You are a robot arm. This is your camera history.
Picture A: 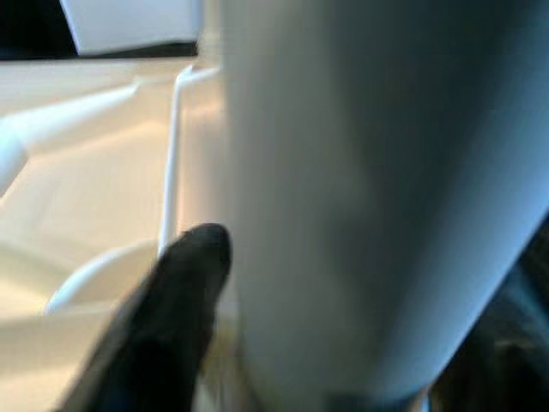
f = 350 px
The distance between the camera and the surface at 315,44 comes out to 4.2 cm.
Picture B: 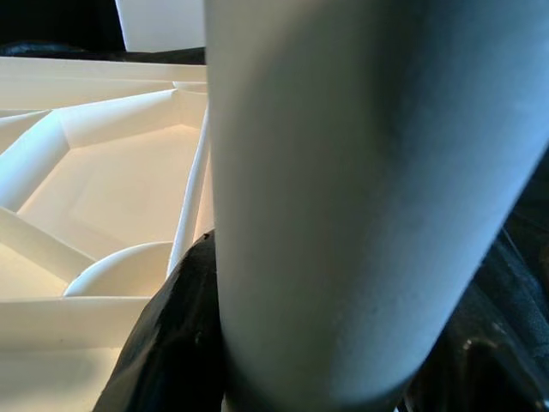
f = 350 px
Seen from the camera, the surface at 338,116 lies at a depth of 4.6 cm.
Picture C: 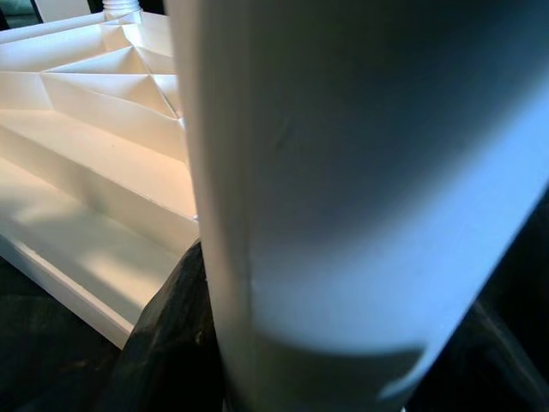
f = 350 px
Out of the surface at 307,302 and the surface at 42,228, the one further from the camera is the surface at 42,228.
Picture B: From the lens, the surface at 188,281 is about 6.5 cm away.
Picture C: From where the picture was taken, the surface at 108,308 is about 15.4 cm away.
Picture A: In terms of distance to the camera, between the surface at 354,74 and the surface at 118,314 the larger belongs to the surface at 118,314.
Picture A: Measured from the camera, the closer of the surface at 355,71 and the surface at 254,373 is the surface at 355,71.
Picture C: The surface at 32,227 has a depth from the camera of 19.0 cm.
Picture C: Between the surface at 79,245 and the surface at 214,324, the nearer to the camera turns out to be the surface at 214,324.
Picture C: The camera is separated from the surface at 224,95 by 4.9 cm.
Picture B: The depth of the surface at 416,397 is 6.1 cm.
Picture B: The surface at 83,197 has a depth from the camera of 22.3 cm.
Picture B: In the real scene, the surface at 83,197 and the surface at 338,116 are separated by 22.1 cm, point to point.
